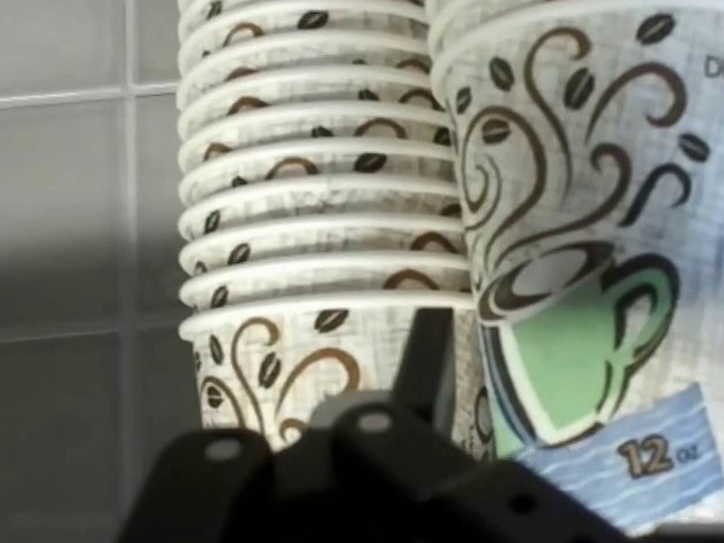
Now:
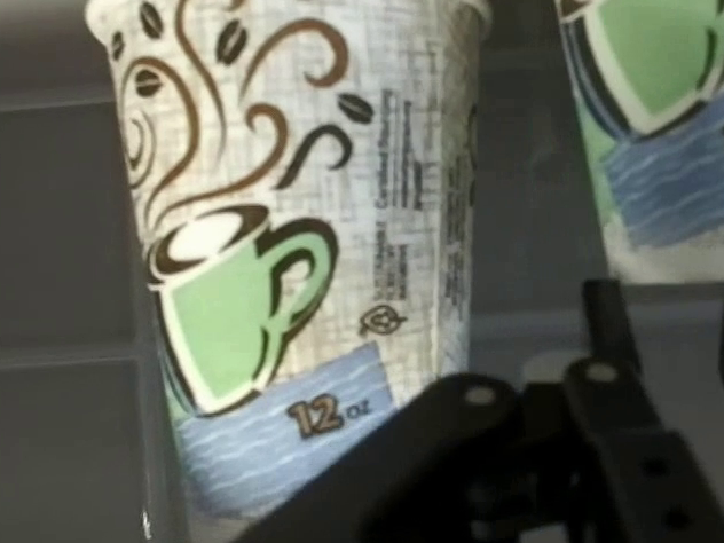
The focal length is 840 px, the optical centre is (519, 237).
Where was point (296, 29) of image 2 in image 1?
[317, 357]
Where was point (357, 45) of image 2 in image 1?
[367, 364]
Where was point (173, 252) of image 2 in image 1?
out of view
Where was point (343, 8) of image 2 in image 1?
[355, 336]
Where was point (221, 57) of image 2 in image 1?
[262, 382]
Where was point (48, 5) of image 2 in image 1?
[56, 244]
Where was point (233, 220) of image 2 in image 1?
hidden
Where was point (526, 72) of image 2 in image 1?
hidden
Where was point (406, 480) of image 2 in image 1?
on the gripper
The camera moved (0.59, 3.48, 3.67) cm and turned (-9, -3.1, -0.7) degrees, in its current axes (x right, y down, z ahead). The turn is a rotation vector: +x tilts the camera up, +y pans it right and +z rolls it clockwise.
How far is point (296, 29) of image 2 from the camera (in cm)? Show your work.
Match in image 1: (317, 357)
Lens distortion: small
Without the rotation = (317, 357) rotated by (9, 3.1, 0.7) degrees = (366, 221)
Shift in y = 221 − 29 = 192 px
Pixels from centre = 221 − 237 = -16 px
Depth = (focal length × move down − pixels from centre × move ahead) / shift = (840 × 3.48 − (-16) × 3.67) / 192 = (2923.2 − (-58.72)) / 192 = 2981.92 / 192 = 15.5 cm
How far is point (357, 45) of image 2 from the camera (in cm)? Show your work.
Match in image 1: (367, 364)
Lens distortion: small
Without the rotation = (367, 364) rotated by (9, 3.1, 0.7) degrees = (414, 229)
Shift in y = 229 − 45 = 184 px
Pixels from centre = 229 − 237 = -8 px
Depth = (focal length × move down − pixels from centre × move ahead) / shift = (840 × 3.48 − (-8) × 3.67) / 184 = (2923.2 − (-29.36)) / 184 = 2952.56 / 184 = 16.0 cm
